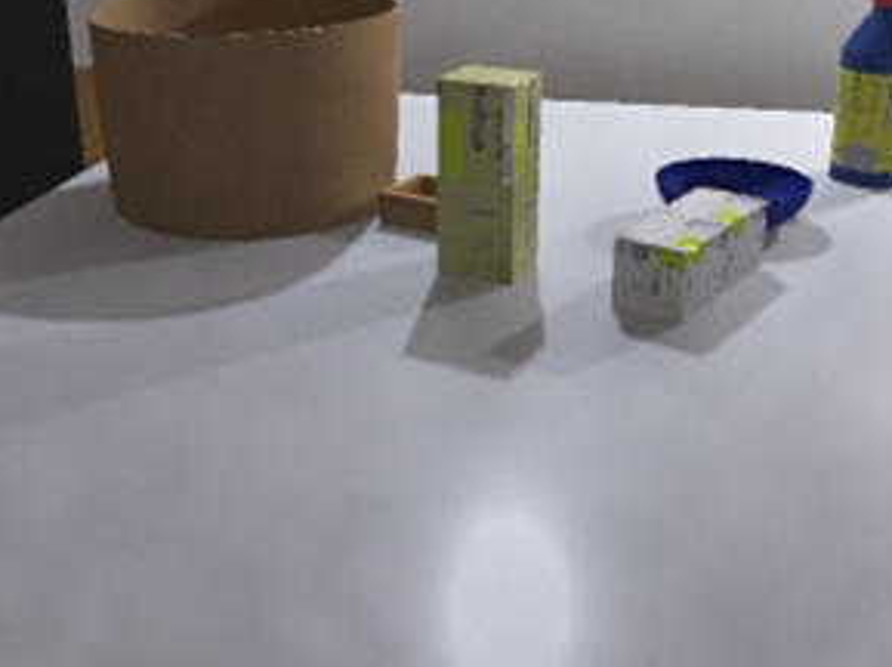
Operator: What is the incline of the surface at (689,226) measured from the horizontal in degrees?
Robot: 1
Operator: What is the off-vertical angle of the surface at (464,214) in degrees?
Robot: 0
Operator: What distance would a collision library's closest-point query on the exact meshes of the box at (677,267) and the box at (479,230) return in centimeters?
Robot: 7.1
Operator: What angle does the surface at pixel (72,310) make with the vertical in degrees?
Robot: 90
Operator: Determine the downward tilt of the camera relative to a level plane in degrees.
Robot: 25
